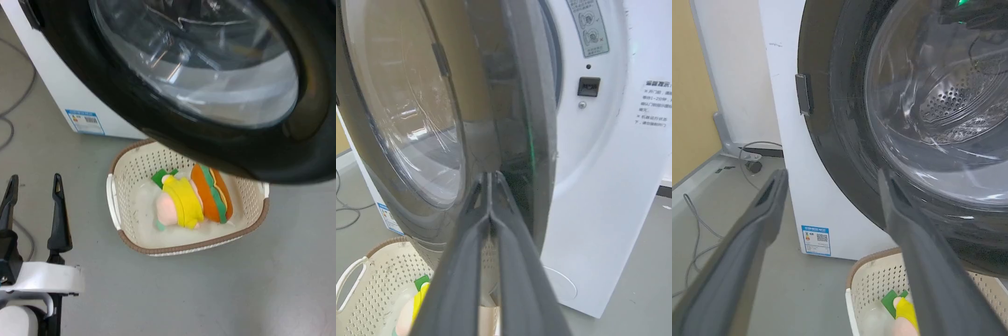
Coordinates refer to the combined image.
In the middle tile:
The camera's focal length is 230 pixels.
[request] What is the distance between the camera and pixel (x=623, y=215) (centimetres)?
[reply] 32.3 cm
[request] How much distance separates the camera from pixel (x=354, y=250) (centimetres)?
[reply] 65.7 cm
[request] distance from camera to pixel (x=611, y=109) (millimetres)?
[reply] 269 mm
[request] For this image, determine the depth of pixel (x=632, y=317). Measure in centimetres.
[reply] 50.4 cm
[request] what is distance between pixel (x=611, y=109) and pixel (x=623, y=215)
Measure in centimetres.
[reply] 14.7 cm
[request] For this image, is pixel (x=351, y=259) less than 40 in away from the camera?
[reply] Yes
